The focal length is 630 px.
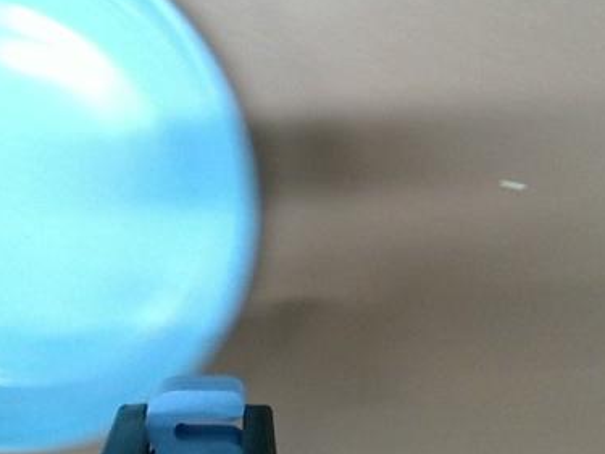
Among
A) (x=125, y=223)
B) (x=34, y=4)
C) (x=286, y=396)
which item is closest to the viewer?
(x=34, y=4)

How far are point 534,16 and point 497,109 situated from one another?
0.107ft

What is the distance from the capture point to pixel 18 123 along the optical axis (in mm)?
216

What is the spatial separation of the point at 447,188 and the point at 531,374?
0.084 meters

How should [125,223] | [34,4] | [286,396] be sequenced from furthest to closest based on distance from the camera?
1. [286,396]
2. [125,223]
3. [34,4]

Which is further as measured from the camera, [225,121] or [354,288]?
[354,288]

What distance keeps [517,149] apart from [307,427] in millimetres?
137

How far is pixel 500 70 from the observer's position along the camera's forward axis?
0.224 m

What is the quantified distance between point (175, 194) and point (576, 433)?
187mm

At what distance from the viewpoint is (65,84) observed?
0.212m

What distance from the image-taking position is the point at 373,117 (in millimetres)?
227

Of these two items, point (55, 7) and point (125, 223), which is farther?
point (125, 223)

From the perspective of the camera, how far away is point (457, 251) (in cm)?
24.3

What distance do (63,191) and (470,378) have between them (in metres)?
0.174

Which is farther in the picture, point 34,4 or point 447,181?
point 447,181

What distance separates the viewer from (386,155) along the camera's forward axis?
231 millimetres

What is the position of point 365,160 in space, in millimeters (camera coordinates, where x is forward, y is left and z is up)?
(231, -22, 24)

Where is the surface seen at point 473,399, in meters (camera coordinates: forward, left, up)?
(0.261, -0.067, -0.069)

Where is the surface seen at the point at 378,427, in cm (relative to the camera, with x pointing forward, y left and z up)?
(26.3, -3.0, -8.2)

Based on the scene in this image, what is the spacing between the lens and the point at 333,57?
0.721 ft

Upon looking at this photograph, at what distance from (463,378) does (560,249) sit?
0.063 metres

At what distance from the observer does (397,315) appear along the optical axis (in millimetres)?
249

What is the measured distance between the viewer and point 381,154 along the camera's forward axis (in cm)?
23.1
